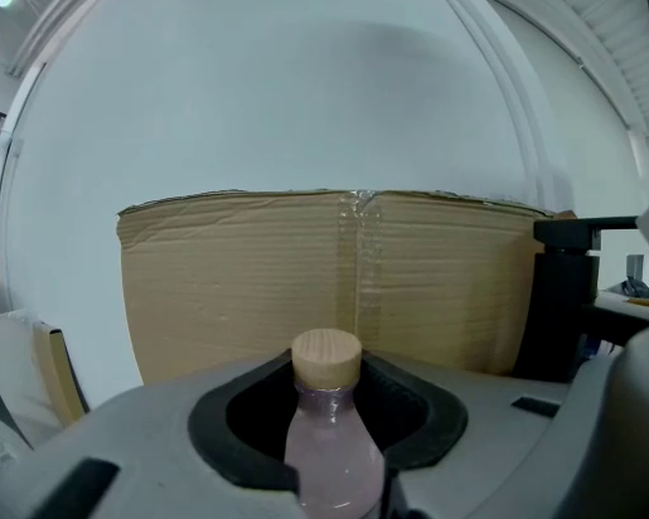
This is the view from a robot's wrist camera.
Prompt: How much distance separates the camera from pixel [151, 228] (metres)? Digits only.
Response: 0.178

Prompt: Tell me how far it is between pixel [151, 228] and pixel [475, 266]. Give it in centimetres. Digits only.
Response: 36.0

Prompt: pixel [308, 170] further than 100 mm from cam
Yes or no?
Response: yes

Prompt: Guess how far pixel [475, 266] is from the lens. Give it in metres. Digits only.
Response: 0.163

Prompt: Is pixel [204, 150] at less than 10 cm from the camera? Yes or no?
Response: no

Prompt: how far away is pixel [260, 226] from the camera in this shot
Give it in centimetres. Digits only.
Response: 17.3

